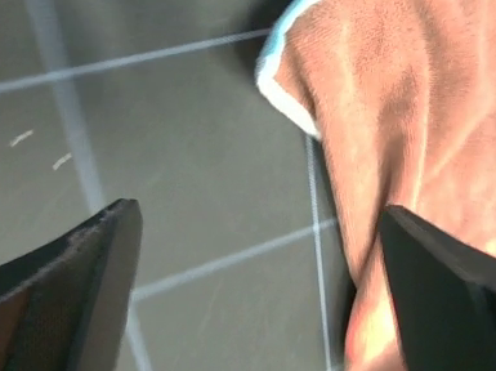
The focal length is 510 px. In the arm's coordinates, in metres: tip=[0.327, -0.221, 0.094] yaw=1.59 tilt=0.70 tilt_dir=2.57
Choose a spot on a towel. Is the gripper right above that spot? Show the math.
Towel: pixel (433, 56)
Where the gripper would land: (177, 139)
Error right in the image ≈ 0.133 m
Error up in the image ≈ 0.030 m
Image right, in the arm's axes = (cos(yaw), sin(yaw)) = (cos(1.59), sin(1.59)) = (-0.019, 1.000)
Image up, in the arm's axes = (-sin(yaw), cos(yaw)) = (-1.000, -0.019)
Move = error right × image right + error up × image up = 0.133 × (-0.019, 1.000) + 0.030 × (-1.000, -0.019) = (-0.033, 0.132) m
Goal = tip + move = (0.327, -0.221) + (-0.033, 0.132) = (0.294, -0.089) m
Distance to move = √((-0.033)² + 0.132²) = 0.136 m
Lined up (within 0.02 m)? 0.136 ≥ 0.02, so no
